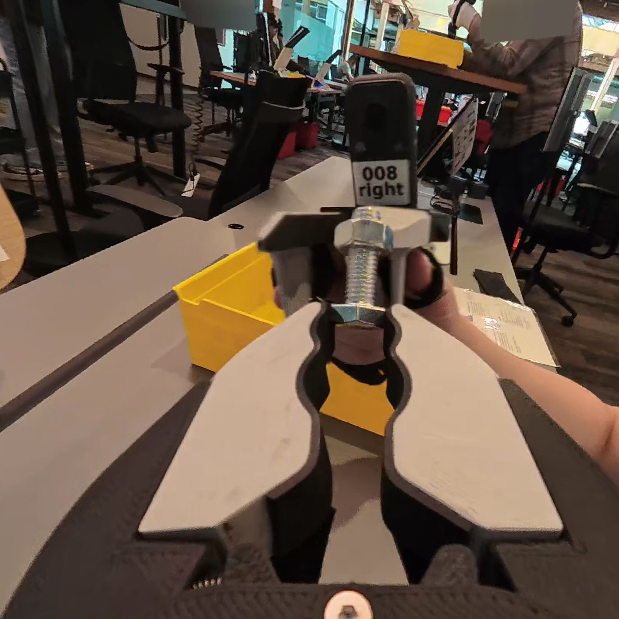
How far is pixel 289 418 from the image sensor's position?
3.30 inches

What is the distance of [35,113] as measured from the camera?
5.791 ft

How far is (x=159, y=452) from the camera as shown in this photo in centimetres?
7.9

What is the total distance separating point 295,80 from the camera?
50.44 inches

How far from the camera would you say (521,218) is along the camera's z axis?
212.5cm

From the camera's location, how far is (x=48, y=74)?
2492 millimetres

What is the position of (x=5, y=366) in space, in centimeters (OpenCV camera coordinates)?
(-30.6, 6.3, 46.0)

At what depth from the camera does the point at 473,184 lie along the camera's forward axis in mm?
1696

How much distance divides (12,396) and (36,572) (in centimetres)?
44.0

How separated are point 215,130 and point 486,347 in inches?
207.23

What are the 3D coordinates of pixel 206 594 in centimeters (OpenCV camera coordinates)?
(-1.3, 3.7, 5.2)

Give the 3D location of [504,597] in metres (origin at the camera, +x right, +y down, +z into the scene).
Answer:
(0.025, 0.037, 0.047)

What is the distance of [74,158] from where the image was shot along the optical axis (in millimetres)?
2453

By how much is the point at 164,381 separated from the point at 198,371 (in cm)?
3.8

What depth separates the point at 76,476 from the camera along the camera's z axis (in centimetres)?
35.6
